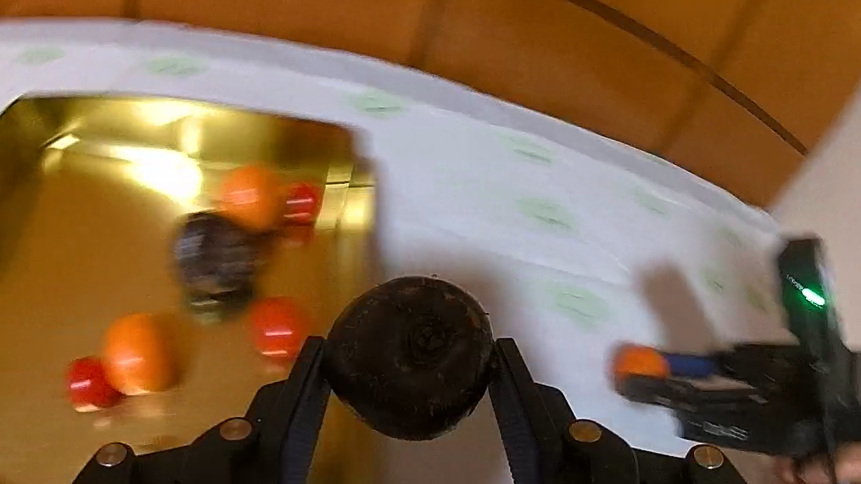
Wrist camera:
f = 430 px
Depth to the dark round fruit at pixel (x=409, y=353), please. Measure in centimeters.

Roughly 10.4 cm from the viewpoint.

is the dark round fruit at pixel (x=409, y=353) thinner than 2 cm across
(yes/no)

No

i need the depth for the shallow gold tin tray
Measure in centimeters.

Close to 23.5 cm.

